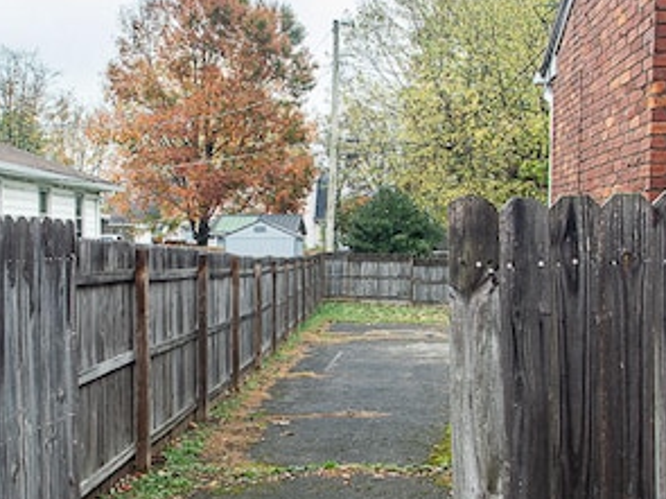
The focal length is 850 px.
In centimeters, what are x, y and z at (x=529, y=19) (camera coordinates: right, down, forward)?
(600, -706, 2695)

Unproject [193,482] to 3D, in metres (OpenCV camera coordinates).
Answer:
(-1.12, 1.85, 6.63)

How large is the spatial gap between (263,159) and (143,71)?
7051 mm

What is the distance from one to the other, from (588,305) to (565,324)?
0.08 m

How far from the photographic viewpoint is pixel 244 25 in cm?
4142

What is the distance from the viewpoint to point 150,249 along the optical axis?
715 centimetres

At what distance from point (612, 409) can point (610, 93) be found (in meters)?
4.46

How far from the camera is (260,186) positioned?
1570 inches

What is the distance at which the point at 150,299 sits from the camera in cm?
709

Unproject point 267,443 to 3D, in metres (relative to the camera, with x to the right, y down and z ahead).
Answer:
(-0.64, 1.89, 8.14)

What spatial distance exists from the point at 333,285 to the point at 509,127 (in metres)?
8.40

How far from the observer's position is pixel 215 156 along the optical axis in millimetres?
39193

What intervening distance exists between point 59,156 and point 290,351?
3234cm

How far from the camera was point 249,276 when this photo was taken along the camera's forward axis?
12.1m

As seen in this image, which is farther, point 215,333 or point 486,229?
point 215,333

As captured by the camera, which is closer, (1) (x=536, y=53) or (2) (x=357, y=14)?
(1) (x=536, y=53)

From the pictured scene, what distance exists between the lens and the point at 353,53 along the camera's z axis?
3297 centimetres

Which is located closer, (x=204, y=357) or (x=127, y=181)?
(x=204, y=357)

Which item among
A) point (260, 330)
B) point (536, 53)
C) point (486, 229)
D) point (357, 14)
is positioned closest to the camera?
point (486, 229)

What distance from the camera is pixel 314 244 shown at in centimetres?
5639

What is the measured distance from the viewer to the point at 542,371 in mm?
2324

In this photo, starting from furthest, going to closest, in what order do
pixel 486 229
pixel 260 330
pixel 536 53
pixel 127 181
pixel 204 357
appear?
pixel 127 181, pixel 536 53, pixel 260 330, pixel 204 357, pixel 486 229

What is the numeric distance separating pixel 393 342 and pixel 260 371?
5.37 meters
